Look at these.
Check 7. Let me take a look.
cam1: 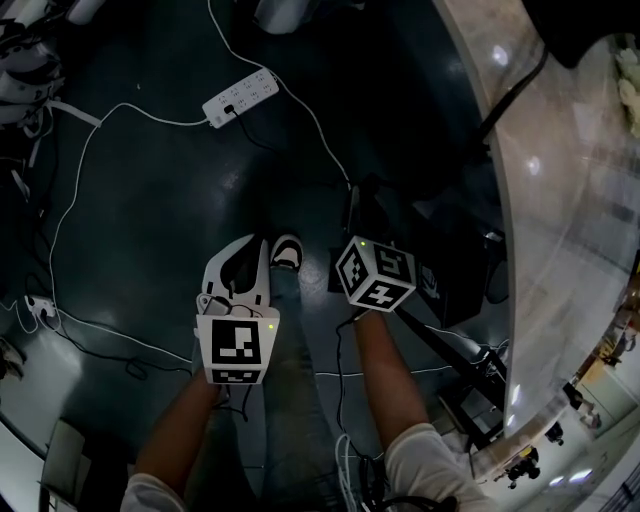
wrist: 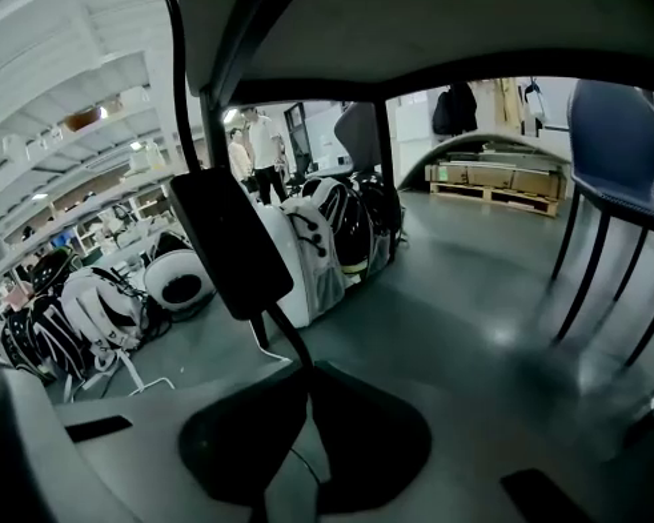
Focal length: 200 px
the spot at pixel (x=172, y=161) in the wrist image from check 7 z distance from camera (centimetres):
94.4
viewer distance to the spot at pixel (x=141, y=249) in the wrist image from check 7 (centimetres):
101.2
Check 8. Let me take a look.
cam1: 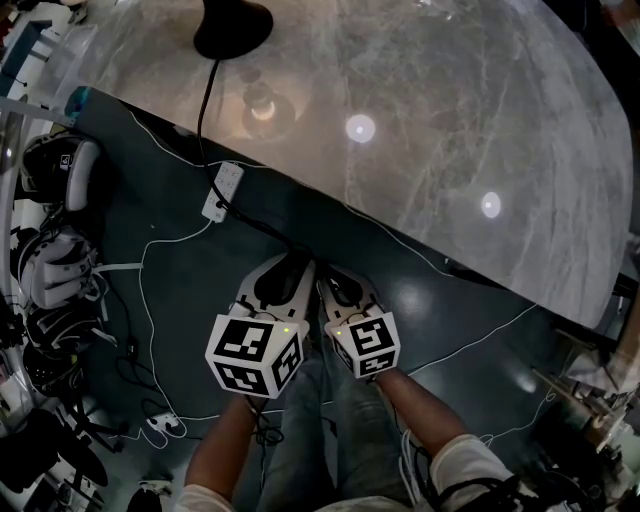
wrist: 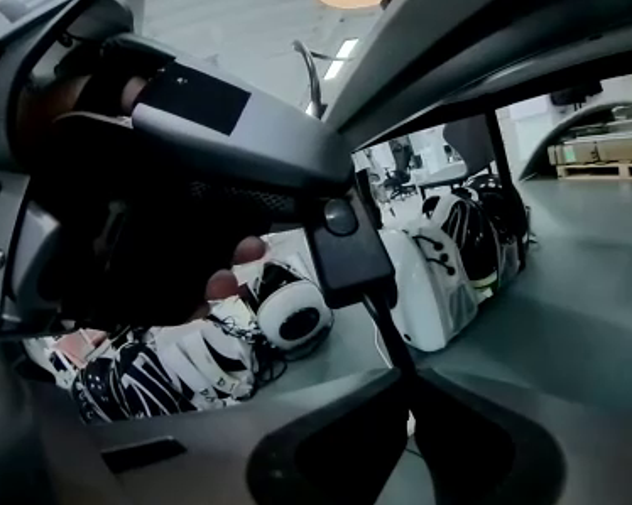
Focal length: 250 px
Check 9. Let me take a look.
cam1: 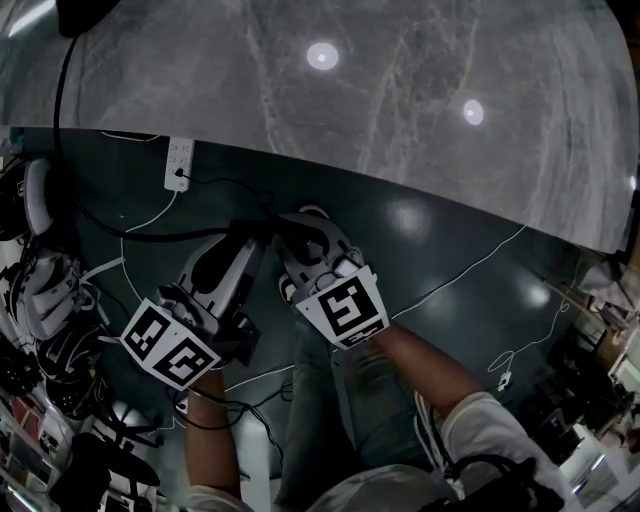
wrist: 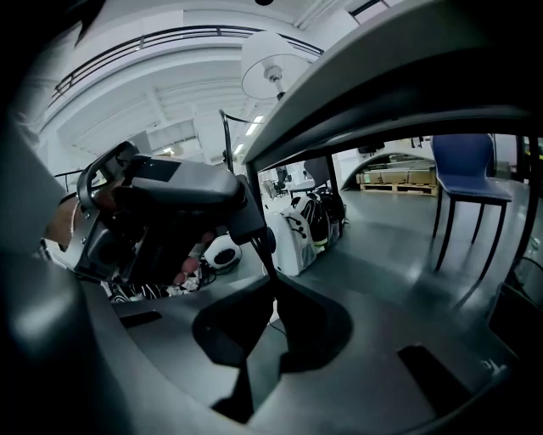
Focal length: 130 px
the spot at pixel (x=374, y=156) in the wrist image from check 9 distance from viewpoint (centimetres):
152.6
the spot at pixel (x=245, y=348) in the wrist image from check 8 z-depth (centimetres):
116.4
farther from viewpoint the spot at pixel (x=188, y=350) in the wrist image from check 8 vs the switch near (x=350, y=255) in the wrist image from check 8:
spot at pixel (x=188, y=350) in the wrist image from check 8
